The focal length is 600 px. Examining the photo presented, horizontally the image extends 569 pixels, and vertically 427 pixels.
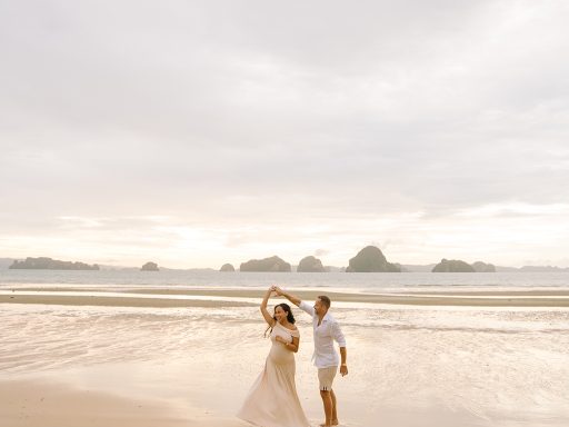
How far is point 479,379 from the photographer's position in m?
15.6

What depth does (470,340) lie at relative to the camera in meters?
23.2

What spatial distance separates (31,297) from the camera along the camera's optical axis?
49299 mm

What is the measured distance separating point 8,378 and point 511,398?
39.5 feet

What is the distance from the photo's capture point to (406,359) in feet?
61.6

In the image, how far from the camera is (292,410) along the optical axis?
35.5 feet

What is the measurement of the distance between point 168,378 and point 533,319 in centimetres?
2296

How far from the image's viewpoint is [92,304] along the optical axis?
4339 cm

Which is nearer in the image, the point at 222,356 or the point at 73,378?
the point at 73,378

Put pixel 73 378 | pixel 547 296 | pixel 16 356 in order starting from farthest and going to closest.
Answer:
pixel 547 296 → pixel 16 356 → pixel 73 378

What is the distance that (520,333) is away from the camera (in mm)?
25706

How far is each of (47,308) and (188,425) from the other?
1208 inches

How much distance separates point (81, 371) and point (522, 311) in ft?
96.7

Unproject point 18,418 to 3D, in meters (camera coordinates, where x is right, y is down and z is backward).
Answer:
(-4.84, 3.71, -11.73)

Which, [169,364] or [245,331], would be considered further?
[245,331]

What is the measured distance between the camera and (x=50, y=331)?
87.1 ft

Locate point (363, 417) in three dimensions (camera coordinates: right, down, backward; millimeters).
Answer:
(1544, 3863, -11914)

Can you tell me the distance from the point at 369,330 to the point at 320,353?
15.8 metres

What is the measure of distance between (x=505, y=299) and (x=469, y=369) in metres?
37.7

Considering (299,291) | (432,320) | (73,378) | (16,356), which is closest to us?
(73,378)

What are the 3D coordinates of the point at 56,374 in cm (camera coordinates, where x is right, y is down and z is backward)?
(-594, 415, -1660)

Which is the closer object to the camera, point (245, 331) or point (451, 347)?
point (451, 347)

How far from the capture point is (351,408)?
499 inches
